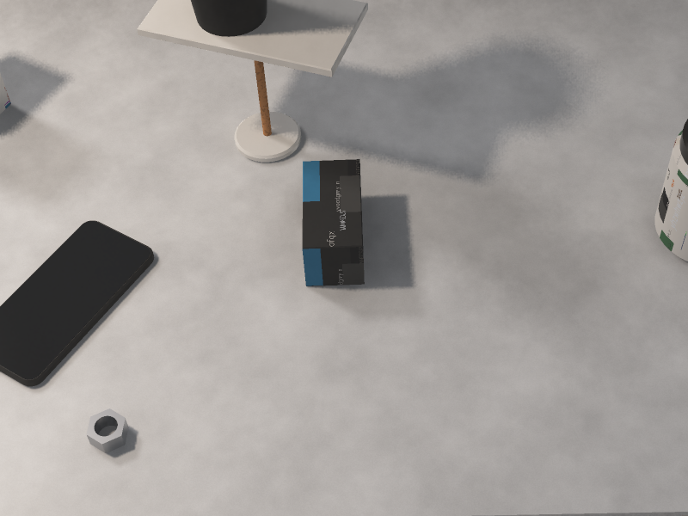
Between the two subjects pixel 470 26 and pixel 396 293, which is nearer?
pixel 396 293

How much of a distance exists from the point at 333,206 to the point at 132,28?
13.80 inches

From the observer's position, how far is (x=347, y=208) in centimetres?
90.0

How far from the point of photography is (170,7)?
921 mm

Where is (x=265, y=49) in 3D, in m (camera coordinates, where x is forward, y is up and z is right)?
(0.885, 0.161, -0.061)

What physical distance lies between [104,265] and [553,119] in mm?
414

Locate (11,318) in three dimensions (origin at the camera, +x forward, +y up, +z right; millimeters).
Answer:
(894, -47, -260)

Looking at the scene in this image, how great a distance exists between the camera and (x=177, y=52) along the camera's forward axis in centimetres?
109.9

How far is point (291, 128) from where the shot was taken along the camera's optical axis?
1.016m

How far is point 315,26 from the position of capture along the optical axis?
900 millimetres

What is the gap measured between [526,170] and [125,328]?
0.364 m

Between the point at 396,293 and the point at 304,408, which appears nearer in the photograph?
the point at 304,408

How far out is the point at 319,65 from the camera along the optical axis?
871mm

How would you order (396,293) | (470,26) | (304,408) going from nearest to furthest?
(304,408) < (396,293) < (470,26)

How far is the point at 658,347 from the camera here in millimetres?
865

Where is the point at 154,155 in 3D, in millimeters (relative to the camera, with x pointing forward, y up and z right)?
(1012, 91, -168)

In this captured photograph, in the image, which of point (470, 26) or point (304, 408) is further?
point (470, 26)

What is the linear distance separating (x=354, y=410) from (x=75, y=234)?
0.286 m

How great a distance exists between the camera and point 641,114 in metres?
1.022

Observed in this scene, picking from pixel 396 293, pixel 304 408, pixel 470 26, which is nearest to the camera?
pixel 304 408

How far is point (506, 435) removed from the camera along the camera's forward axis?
2.696 ft

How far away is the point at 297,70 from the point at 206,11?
0.680 feet

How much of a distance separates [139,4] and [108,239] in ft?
1.033
